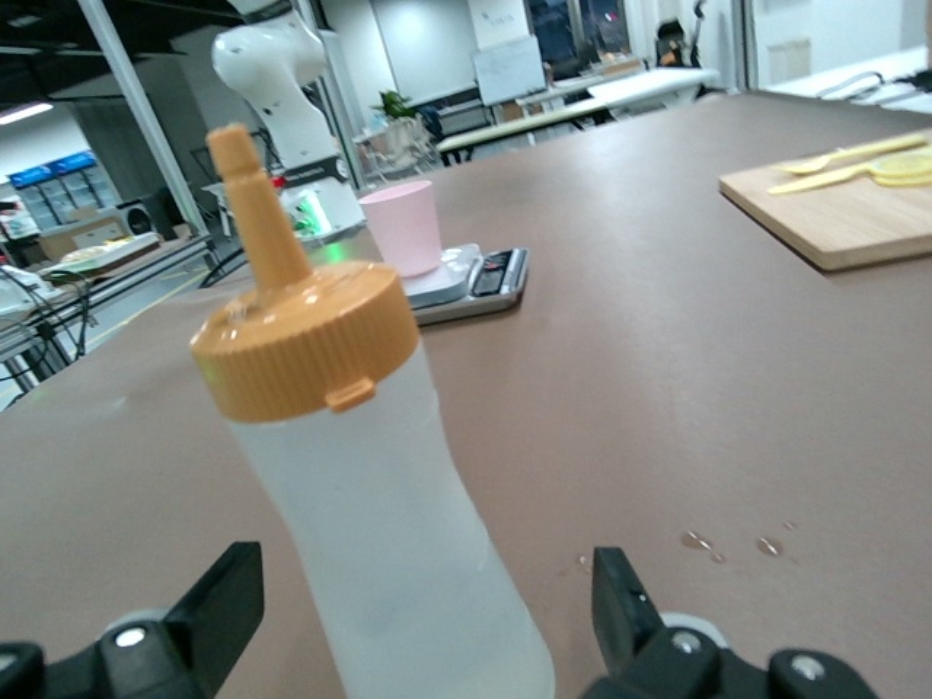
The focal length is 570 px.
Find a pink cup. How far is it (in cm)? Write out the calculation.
Position in the image: (402, 210)
Edges: (373, 238), (437, 222)
Apparent size = sqrt((437 - 373)**2 + (238 - 222)**2) = 66 px
Actual size ~ 6.6 cm
Distance from the camera = focal length * actual size / apparent size = 570 * 6.6 / 66 = 57.0 cm
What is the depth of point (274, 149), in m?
1.155
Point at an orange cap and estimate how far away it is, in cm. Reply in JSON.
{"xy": [306, 342], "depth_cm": 11.3}
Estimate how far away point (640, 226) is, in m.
0.663
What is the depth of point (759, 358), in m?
0.347
